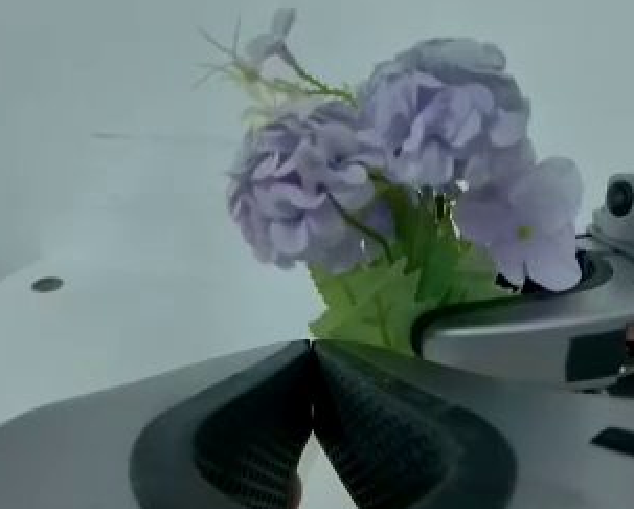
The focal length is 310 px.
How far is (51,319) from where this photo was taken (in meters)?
0.500

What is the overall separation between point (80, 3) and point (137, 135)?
1.192 feet

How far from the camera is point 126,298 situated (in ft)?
2.077

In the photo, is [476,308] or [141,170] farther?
[141,170]

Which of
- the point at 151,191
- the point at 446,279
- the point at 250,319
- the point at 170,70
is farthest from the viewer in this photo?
the point at 250,319

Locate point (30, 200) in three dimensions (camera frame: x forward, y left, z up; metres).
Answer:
(0.629, 0.729, 0.106)

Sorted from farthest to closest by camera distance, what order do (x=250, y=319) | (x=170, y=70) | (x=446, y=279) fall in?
(x=250, y=319) → (x=170, y=70) → (x=446, y=279)

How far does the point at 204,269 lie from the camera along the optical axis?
69.9 cm

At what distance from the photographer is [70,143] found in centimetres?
58.5

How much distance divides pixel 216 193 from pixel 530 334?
0.626 meters

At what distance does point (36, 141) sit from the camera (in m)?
0.578

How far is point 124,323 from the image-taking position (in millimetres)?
572

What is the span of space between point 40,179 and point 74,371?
508 mm

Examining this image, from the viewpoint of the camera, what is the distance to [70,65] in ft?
1.712

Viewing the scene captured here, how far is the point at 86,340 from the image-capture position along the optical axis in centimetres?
48.7

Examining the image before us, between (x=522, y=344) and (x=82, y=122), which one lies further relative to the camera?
(x=82, y=122)

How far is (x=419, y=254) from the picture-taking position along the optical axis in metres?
0.121

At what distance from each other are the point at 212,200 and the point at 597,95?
1.009 meters

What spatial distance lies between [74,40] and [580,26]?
1.264 m

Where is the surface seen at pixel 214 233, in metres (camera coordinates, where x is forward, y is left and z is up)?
(0.669, 0.223, 0.042)

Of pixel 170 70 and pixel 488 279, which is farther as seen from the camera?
pixel 170 70

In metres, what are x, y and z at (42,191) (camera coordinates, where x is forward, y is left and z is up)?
(0.623, 0.679, 0.126)

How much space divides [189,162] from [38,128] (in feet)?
1.370
